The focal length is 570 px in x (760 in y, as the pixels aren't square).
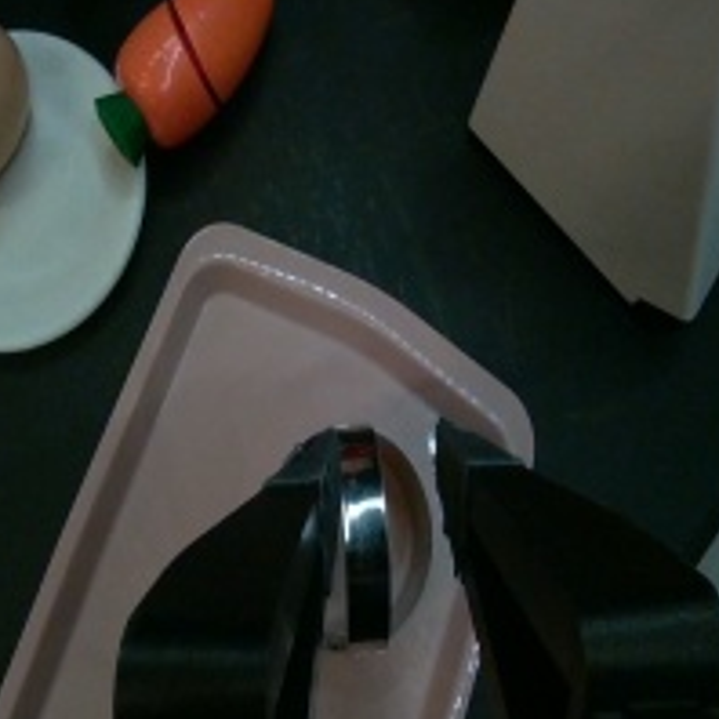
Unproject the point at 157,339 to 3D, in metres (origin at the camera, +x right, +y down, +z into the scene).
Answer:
(-0.077, -0.006, 0.219)

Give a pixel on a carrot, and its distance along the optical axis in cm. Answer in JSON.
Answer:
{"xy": [194, 38], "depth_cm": 22.7}

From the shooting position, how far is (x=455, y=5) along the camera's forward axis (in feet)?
0.898

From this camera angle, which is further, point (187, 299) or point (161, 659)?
point (187, 299)

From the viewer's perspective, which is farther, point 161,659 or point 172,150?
point 172,150

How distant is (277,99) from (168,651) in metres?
0.216

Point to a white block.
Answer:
[659, 107]

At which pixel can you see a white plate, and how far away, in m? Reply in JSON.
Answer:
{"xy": [45, 248], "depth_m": 0.228}

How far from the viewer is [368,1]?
26.9cm

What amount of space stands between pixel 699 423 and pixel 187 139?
0.779ft

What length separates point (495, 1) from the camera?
0.907 ft

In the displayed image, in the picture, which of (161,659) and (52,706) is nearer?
(161,659)

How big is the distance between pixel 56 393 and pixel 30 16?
13.0 cm

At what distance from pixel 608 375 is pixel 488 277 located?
0.060m

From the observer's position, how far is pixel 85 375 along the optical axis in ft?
0.731

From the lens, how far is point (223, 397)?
22.5cm

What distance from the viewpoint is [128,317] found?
9.01 inches

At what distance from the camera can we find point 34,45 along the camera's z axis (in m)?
0.243

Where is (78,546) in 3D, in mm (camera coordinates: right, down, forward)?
(-101, 50, 202)

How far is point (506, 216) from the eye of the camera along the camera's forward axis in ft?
0.831
